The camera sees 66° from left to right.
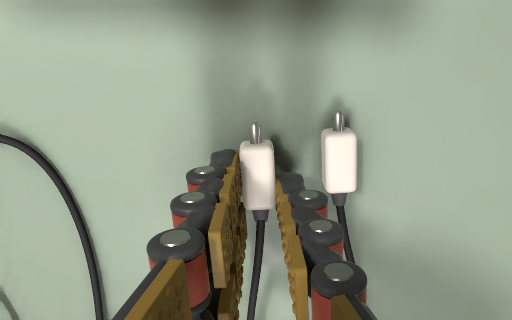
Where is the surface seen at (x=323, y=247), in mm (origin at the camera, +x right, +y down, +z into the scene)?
(21, 27, 120)

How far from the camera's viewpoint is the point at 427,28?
0.587 feet

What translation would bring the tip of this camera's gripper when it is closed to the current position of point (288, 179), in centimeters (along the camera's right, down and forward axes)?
(1.3, -1.3, 0.4)

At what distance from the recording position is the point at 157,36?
0.180 m

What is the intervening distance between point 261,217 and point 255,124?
43mm

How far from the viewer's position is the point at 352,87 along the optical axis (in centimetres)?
18.7

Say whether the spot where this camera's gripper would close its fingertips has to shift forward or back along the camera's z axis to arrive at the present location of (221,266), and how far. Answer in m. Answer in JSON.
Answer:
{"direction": "back", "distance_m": 0.059}

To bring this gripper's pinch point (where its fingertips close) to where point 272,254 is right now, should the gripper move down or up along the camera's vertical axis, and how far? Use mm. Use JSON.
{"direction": "down", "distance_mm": 30}

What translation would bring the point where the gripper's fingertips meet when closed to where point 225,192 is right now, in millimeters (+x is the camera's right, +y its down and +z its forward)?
(-12, -11, -36)

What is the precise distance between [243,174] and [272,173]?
0.50 inches

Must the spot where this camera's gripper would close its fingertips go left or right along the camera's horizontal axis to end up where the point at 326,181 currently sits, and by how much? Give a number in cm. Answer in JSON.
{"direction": "right", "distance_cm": 3.2}

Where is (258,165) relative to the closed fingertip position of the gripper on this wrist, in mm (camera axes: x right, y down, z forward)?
(-1, -19, 2)

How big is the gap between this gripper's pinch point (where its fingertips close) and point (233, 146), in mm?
42

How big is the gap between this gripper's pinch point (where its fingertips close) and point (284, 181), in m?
0.016

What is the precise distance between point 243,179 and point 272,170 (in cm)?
1.3

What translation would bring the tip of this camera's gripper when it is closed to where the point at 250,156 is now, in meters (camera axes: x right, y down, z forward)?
(-0.004, -0.023, 0.000)

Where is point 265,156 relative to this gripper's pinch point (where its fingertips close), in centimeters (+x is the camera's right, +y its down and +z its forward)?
(0.2, -2.3, 0.0)

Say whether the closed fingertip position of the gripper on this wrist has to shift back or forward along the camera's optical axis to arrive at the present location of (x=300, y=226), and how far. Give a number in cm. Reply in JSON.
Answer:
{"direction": "back", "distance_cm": 3.6}

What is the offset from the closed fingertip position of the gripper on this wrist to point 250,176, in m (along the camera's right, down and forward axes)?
(-0.004, -0.014, 0.003)

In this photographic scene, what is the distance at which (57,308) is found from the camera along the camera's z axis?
0.742 ft
